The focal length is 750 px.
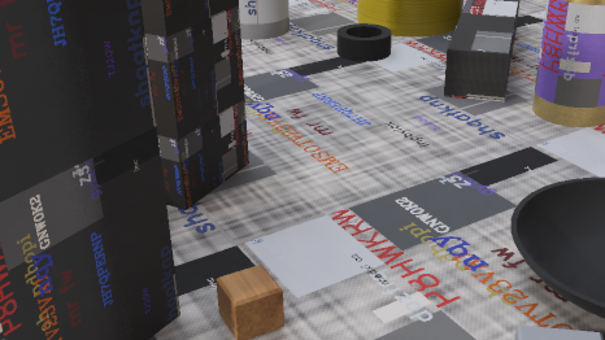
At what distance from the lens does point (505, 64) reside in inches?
21.59

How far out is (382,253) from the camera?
15.41 inches

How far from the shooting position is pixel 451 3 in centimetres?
69.9

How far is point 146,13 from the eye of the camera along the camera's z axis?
385mm

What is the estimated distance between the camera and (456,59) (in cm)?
55.8

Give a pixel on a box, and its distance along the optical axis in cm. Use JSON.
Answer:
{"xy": [21, 142], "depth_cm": 25.5}

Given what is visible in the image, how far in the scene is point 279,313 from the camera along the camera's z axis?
1.102 feet

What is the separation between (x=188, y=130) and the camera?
419mm

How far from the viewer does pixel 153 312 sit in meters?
0.334
